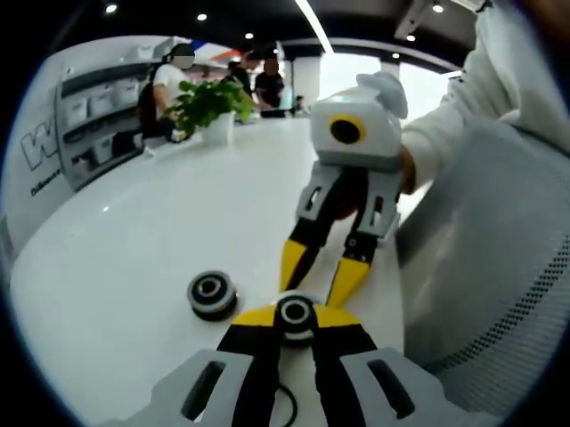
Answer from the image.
farther object (the point at (198,263) | the point at (288,256)): The point at (198,263)
sensor-to-point at (222,275) distance: 145 mm
farther item, the point at (215,95) vs the point at (175,221): The point at (215,95)
farther from viewpoint the point at (337,85) vs the point at (380,340): The point at (337,85)
3D distance between the point at (337,85) and the point at (175,221): 5384 mm
